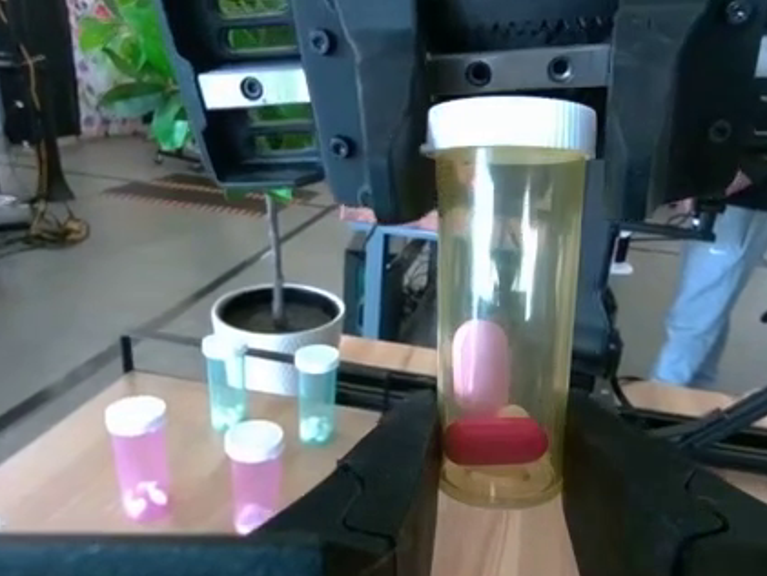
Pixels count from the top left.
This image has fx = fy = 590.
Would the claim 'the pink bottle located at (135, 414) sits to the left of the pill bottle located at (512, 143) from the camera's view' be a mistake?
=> no
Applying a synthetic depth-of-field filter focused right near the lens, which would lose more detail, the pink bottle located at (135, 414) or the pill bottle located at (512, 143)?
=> the pink bottle
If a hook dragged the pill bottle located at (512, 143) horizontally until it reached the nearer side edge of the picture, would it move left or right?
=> right
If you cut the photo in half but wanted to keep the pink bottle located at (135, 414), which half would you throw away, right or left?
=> right
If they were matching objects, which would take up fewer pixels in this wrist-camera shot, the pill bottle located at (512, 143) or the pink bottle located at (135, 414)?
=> the pink bottle
